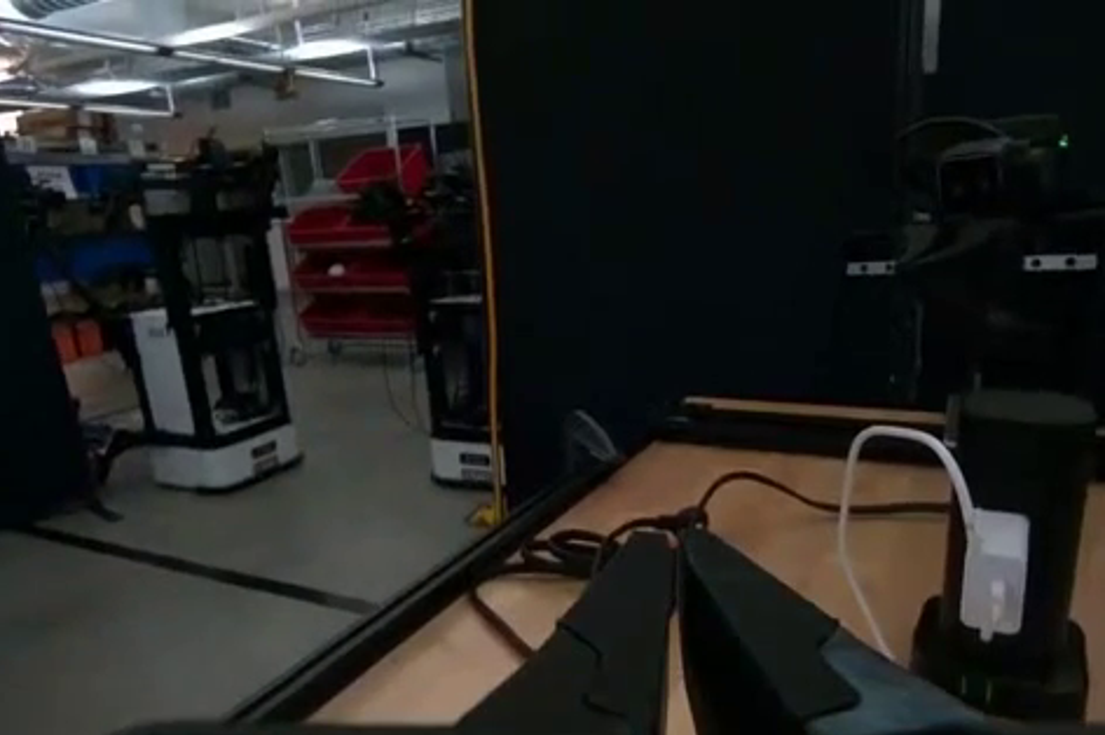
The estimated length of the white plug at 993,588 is 60 millimetres.
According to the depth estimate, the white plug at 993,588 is 338 millimetres from the camera.
